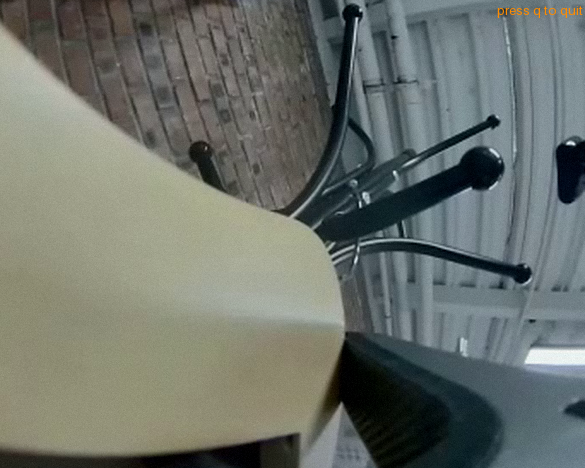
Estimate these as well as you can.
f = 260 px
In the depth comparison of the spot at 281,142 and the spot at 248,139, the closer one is the spot at 248,139.
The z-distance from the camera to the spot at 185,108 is 0.598 m.
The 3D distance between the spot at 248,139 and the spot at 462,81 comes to 1.270 m.
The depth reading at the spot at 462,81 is 1.120 m.
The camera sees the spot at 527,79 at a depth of 0.908 m.
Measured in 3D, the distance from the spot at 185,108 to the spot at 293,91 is 0.540 m.
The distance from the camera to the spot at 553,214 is 1.145 m.
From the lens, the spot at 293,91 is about 0.972 m away.
